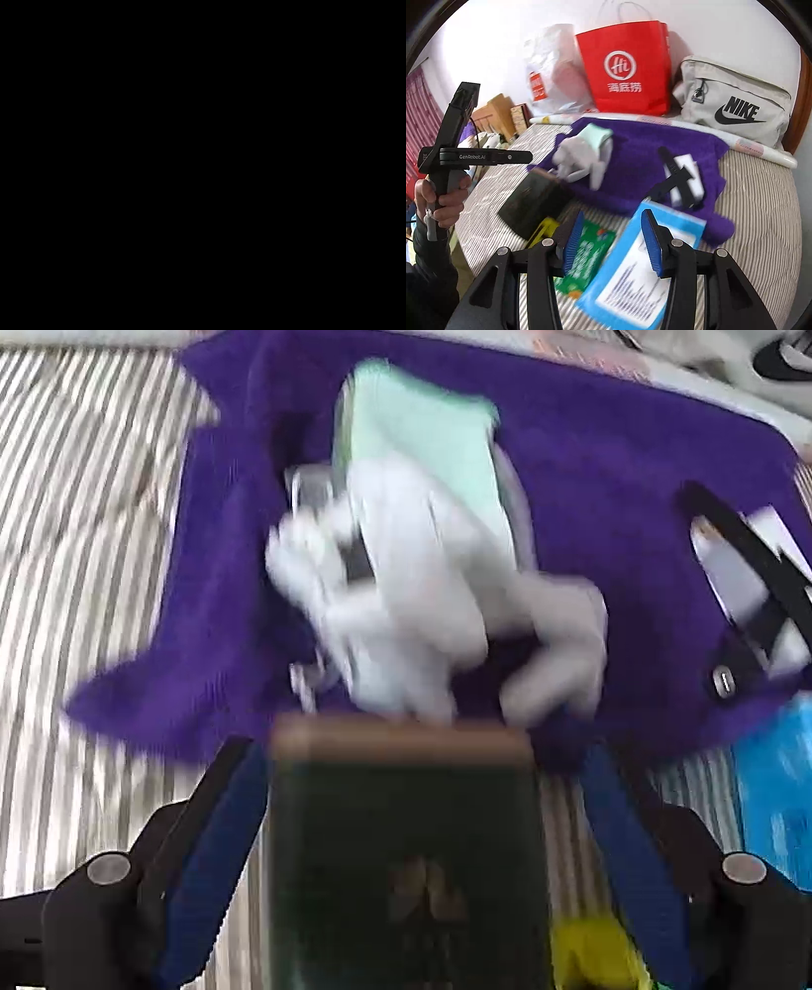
Does the camera see the purple fleece cloth near <585, 458> at a greater distance than the white box near <762, 586>? (yes/no)

Yes

What depth would a depth sensor at the camera report for pixel <78, 592>? Reply in plain English.

From the lens, pixel <78, 592> is about 8.8 inches away.

what depth is the dark green box near <406, 914> at
Reply in plain English.

Judging by eye, the dark green box near <406, 914> is 5.9 inches from the camera.

I'd like to know the distance between the white box near <762, 586> and the dark green box near <406, 914>. Reply in plain English.

Going straight from the white box near <762, 586> to the dark green box near <406, 914> covers 9.7 inches.

What's the depth to pixel <196, 930>? Reply in plain English.

From the lens, pixel <196, 930> is about 3.1 inches away.

Determine the distance from pixel <61, 688> to the purple fleece cloth near <585, 458>. Reply in plain English.

Straight-line distance, pixel <61, 688> to the purple fleece cloth near <585, 458>: 11.5 inches.

What distance is there between pixel <78, 592> and pixel <347, 447>? Reply in plain English.

Between pixel <78, 592> and pixel <347, 447>, the distance is 5.0 inches.

